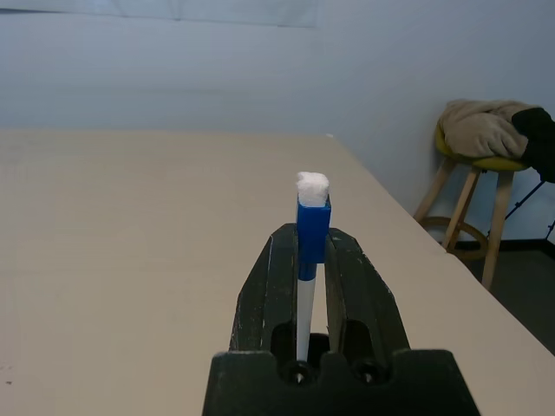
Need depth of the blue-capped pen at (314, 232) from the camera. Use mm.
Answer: 121 millimeters
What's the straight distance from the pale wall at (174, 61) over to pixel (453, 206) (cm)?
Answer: 145.7 centimeters
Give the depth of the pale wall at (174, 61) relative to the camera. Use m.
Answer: 1.185 meters
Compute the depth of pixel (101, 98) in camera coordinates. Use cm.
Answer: 121.3 centimeters
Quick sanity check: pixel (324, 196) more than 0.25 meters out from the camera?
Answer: no
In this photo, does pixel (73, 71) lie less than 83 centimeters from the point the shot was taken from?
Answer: no
